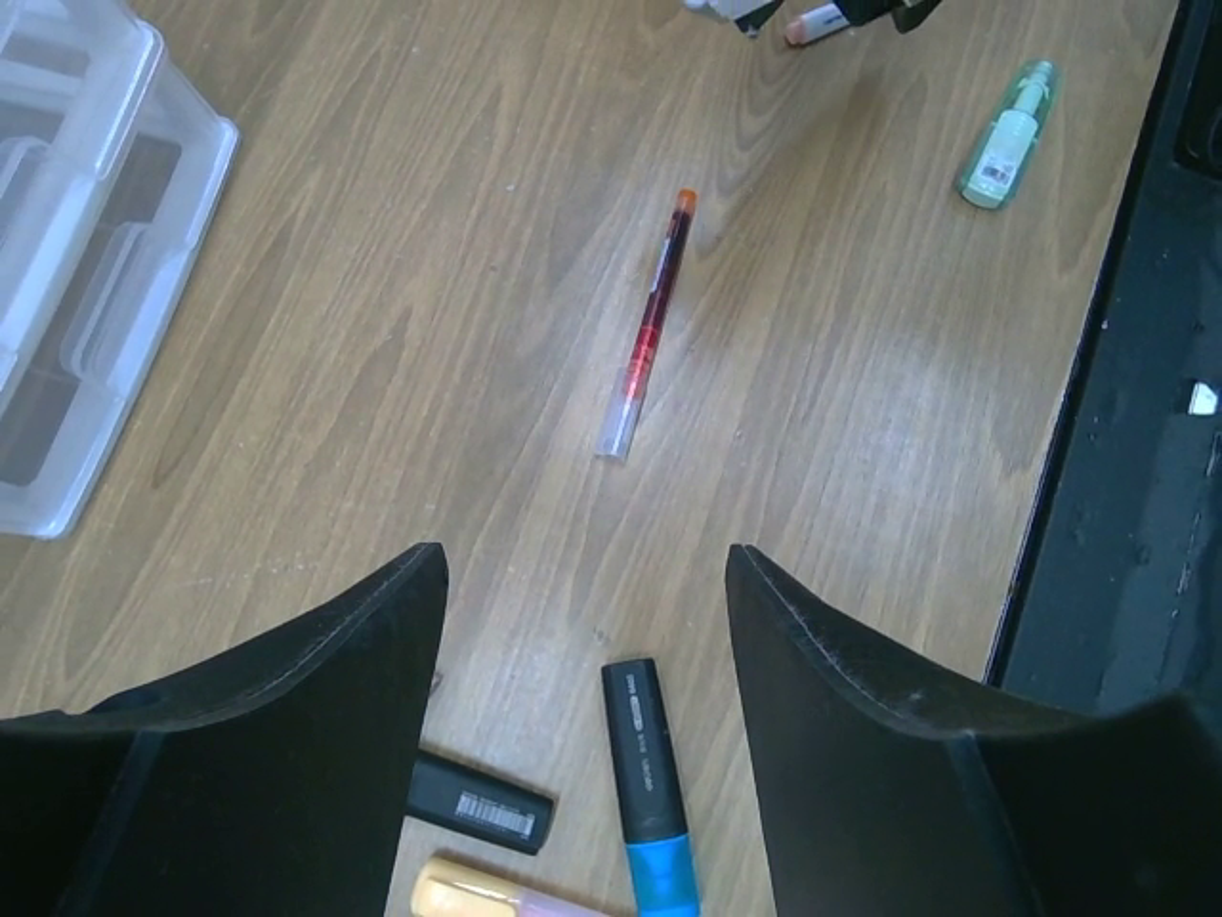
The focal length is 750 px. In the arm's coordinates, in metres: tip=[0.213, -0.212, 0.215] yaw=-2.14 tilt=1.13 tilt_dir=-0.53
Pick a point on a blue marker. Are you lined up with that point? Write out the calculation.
Blue marker: pixel (642, 755)
Going straight down, the gripper lands at: (632, 617)
Offset right in the picture ≈ 0.005 m
Offset up in the picture ≈ -0.058 m
Picture right, in the arm's axes = (cos(yaw), sin(yaw)) = (cos(-2.14), sin(-2.14)) = (-0.539, -0.842)
Picture up, in the arm's axes = (-sin(yaw), cos(yaw)) = (0.842, -0.539)
Move = offset right × picture right + offset up × picture up = 0.005 × (-0.539, -0.842) + (-0.058) × (0.842, -0.539) = (-0.052, 0.027) m
Target = tip + move = (0.213, -0.212) + (-0.052, 0.027) = (0.161, -0.185) m
Distance to move = √((-0.052)² + 0.027²) = 0.059 m
Lined up (within 0.02 m)? 0.059 ≥ 0.02, so no
